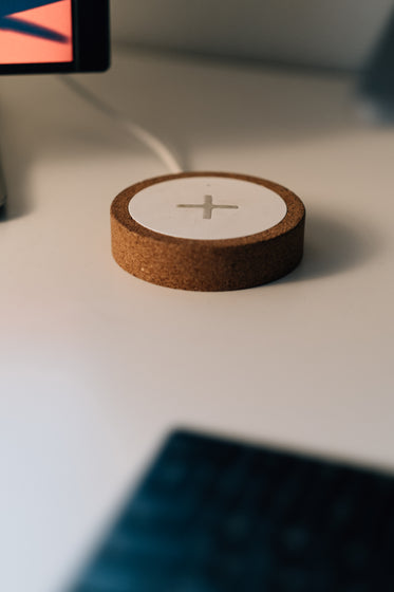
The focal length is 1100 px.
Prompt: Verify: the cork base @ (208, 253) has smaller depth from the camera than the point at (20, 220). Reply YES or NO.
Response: YES

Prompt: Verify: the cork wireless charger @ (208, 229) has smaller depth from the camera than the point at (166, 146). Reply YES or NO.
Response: YES

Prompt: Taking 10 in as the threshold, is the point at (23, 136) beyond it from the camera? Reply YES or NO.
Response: YES

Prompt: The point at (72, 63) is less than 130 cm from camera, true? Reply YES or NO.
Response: YES

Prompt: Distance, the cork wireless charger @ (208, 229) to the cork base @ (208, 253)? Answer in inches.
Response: 0.7 in

